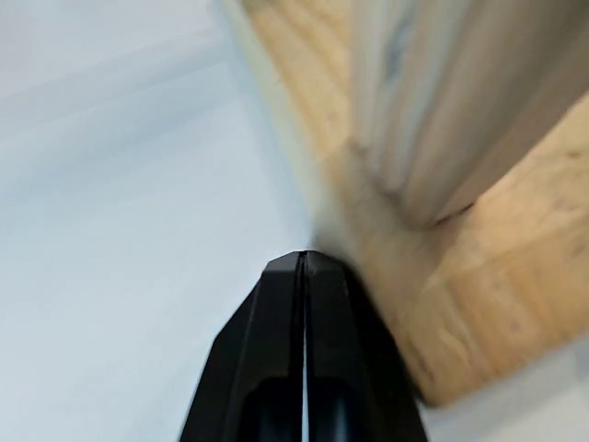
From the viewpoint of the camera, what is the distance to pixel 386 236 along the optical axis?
75 mm

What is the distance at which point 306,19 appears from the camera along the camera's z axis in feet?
0.407

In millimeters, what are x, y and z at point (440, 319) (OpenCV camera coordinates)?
(32, 18, 64)

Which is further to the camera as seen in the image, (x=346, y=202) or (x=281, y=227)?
(x=281, y=227)

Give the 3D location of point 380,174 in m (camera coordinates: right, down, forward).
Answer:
(0.022, -0.018, 0.076)

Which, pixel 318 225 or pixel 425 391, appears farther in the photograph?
pixel 318 225

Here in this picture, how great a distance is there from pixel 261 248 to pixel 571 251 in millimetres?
89

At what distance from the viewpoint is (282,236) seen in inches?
4.12

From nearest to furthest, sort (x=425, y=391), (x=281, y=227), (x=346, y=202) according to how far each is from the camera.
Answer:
(x=425, y=391), (x=346, y=202), (x=281, y=227)

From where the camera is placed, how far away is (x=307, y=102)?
102mm

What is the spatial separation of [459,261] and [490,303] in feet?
0.038

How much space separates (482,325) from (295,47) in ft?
0.397

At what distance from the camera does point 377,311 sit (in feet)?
0.226

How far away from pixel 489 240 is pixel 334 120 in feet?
0.197

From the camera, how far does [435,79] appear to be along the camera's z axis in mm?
46

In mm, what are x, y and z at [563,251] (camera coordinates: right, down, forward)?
(66, 3, 69)

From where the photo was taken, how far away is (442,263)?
7.0 cm

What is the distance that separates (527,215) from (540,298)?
0.023m

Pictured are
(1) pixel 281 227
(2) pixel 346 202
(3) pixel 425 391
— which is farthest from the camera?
(1) pixel 281 227

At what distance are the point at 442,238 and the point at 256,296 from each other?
50mm

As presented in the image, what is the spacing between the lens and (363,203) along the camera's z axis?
80mm

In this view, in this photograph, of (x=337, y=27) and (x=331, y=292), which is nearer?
(x=331, y=292)

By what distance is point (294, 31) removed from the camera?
12.1 cm
